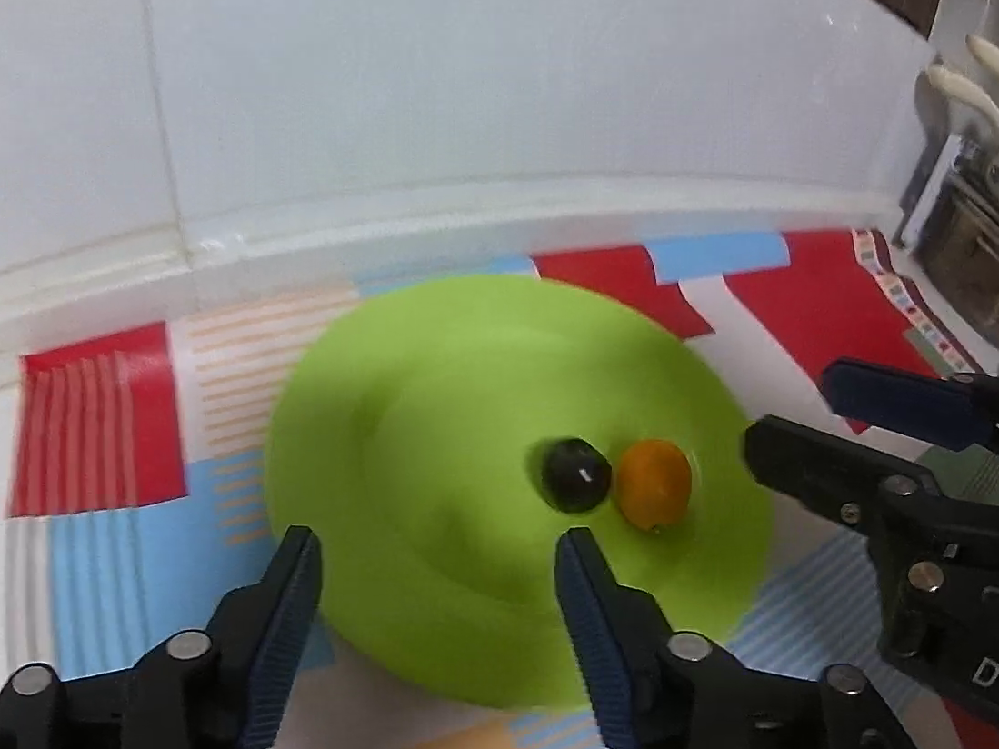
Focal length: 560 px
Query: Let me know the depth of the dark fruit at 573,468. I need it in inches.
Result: 8.4 inches
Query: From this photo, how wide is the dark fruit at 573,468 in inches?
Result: 1.1 inches
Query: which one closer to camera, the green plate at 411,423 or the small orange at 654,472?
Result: the small orange
